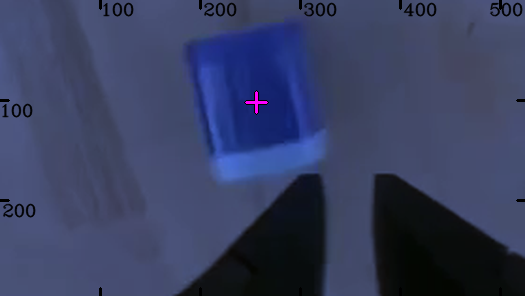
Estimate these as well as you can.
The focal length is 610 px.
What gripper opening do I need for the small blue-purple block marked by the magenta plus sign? 1.0 inches
